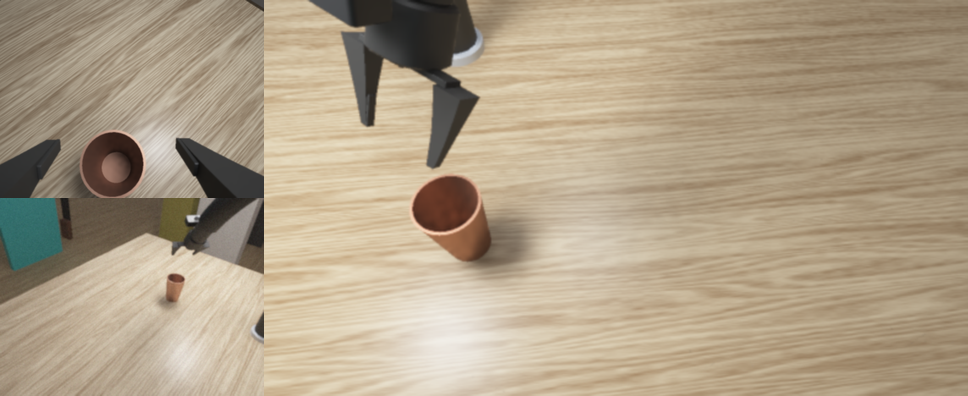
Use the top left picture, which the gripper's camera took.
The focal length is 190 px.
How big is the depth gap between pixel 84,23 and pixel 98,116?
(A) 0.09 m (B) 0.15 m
A
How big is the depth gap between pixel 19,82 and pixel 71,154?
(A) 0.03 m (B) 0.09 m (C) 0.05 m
C
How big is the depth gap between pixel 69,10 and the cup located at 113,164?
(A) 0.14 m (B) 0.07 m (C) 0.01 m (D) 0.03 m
A
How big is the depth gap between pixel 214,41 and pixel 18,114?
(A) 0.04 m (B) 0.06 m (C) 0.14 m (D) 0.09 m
D
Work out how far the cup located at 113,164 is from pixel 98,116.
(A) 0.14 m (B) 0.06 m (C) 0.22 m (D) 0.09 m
D
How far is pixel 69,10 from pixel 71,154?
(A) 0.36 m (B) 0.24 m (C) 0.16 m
A
